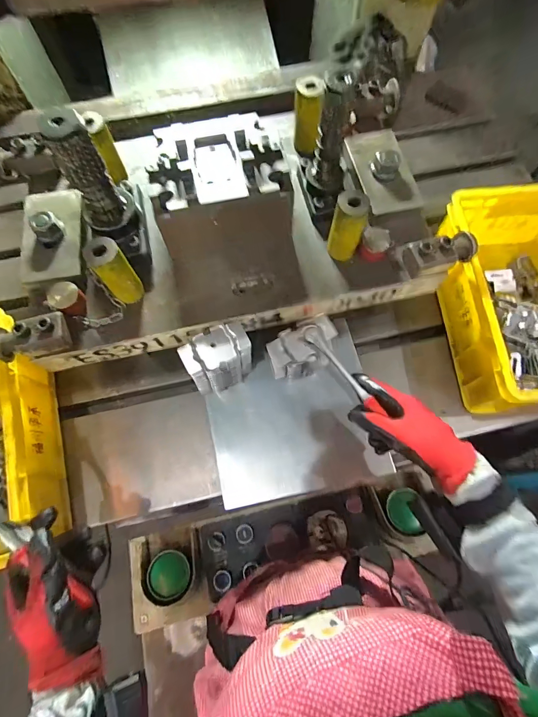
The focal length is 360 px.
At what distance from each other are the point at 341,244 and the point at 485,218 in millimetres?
320

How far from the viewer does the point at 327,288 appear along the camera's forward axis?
0.515m

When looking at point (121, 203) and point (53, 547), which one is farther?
point (121, 203)

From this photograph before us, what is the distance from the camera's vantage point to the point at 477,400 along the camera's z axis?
22.08 inches

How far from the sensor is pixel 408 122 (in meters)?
0.847

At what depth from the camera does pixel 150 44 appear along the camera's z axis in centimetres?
96.8

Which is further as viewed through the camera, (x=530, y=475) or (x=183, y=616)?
(x=530, y=475)

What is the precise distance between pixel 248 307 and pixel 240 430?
0.200 meters

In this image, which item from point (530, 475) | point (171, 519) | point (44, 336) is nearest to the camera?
point (44, 336)

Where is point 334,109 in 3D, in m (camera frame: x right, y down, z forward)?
(0.077, -0.295, 0.432)

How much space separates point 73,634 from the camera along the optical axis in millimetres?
337

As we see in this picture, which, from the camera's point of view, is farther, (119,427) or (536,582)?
(119,427)

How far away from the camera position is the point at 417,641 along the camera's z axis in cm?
24.3

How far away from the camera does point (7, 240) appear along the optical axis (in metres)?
0.675

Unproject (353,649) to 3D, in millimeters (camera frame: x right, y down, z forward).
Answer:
(58, 198, 247)

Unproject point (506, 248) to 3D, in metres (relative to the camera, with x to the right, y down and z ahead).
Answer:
(0.449, -0.207, 0.685)

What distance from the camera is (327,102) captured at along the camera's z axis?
429 millimetres

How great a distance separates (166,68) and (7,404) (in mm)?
982

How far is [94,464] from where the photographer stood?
0.566m

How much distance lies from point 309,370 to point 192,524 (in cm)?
34.7

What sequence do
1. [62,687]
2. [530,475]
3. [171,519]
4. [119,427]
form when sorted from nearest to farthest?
[62,687] → [119,427] → [171,519] → [530,475]

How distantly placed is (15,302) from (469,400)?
28.31 inches

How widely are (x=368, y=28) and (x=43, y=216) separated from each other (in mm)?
715
